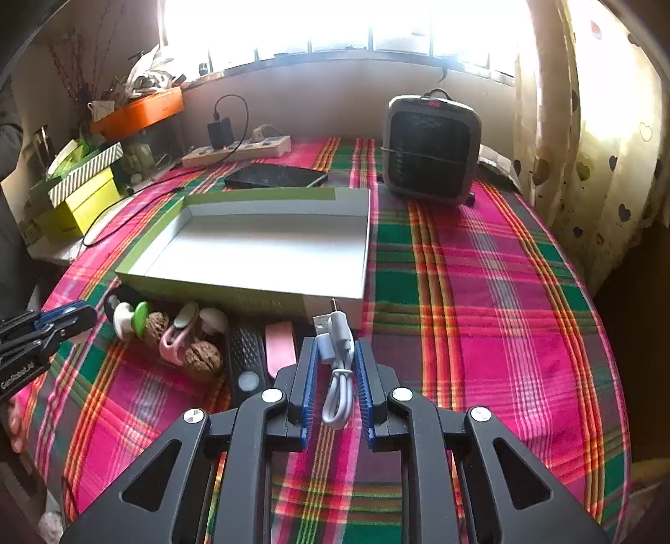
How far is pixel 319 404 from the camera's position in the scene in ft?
0.493

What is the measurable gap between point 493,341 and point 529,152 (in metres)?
0.426

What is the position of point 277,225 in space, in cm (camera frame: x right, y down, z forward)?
(-6.2, -6.2, 27.9)

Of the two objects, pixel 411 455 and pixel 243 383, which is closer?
pixel 411 455

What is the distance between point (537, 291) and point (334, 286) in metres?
0.203

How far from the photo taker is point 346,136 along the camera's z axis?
0.545m

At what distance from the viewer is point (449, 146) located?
0.787ft

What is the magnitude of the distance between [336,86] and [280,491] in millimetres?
673

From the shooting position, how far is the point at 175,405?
5.69 inches

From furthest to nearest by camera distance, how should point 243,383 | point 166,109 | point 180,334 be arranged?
1. point 166,109
2. point 180,334
3. point 243,383

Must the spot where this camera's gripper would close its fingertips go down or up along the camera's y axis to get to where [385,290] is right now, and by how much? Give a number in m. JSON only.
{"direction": "up", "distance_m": 0.029}

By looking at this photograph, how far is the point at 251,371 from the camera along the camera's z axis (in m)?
0.143

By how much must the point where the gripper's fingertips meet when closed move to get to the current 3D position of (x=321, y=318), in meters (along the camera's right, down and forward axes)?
(-0.007, -0.018, 0.000)

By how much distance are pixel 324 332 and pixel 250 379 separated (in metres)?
0.057

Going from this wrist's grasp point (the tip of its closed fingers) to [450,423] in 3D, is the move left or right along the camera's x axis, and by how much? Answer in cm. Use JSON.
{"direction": "right", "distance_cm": 3.6}

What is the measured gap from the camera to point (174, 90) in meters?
0.434

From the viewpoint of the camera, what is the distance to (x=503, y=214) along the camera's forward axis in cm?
29.6

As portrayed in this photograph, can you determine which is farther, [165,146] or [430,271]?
[165,146]

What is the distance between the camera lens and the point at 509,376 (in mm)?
147

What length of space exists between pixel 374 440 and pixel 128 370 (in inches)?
8.36

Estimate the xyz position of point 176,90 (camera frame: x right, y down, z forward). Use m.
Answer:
(-0.407, -0.497, 0.438)

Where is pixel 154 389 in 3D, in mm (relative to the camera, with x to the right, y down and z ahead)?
(-138, 84, 152)

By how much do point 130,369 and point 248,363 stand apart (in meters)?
0.125

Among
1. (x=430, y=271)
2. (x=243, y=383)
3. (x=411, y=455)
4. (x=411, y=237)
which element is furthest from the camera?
(x=411, y=237)

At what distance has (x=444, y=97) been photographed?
0.259m

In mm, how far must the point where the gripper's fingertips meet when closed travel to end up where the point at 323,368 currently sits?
44

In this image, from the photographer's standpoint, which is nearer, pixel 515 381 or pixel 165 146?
pixel 515 381
